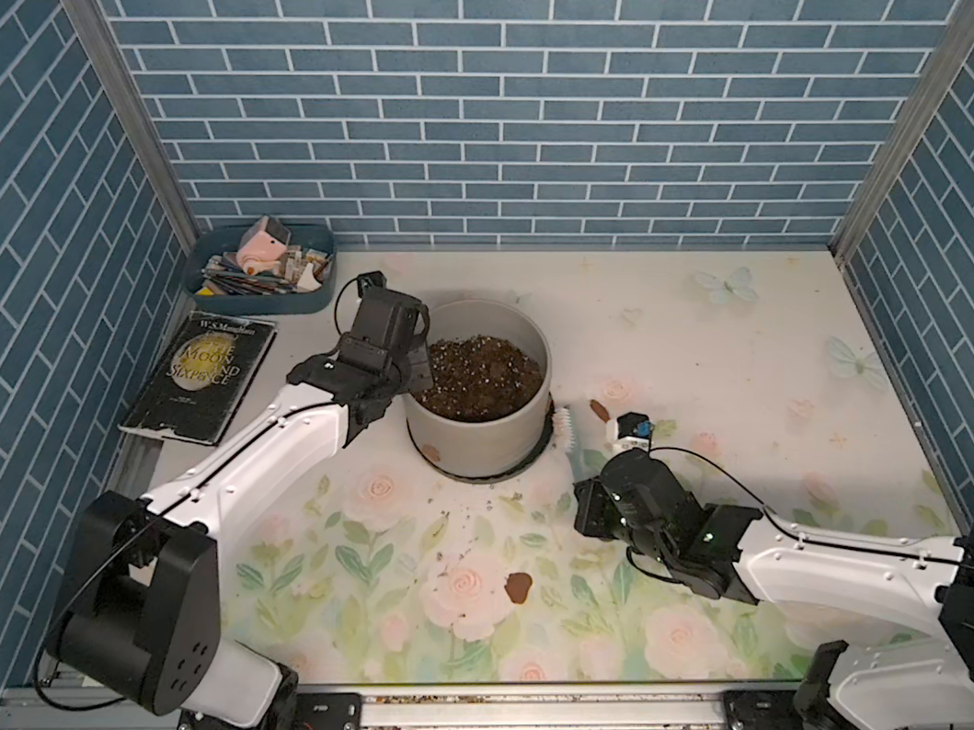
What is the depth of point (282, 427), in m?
0.551
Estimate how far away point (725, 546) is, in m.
0.620
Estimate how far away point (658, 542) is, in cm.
68.8
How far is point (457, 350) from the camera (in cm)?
95.8
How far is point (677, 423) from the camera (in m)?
1.007
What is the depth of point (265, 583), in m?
0.857
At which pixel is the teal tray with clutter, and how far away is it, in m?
(262, 267), 1.133 m
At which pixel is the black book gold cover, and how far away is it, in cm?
(192, 394), 101.2 cm
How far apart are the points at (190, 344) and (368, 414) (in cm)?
57.4
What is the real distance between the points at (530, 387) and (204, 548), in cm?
54.4
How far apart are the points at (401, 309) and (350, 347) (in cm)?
6.2
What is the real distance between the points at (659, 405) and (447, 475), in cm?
33.1
